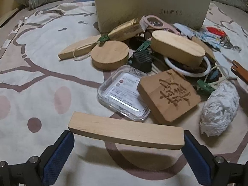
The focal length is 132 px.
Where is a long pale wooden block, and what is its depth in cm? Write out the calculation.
Pixel: (125, 133)
Edge pixels: (124, 144), (128, 120)
Apparent size = √((128 − 124)² + (144 − 120)²) = 24 px
True size ≈ 1.9 cm
Depth = focal length × true size / apparent size = 132 × 1.9 / 24 = 10.4 cm
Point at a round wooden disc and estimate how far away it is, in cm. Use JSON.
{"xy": [109, 55], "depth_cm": 21.1}
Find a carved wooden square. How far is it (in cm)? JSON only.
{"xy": [169, 96], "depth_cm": 15.2}
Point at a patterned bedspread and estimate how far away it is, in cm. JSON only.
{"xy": [19, 98], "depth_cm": 16.7}
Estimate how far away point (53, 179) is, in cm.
6.7
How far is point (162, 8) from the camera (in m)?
0.254
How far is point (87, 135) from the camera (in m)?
0.104
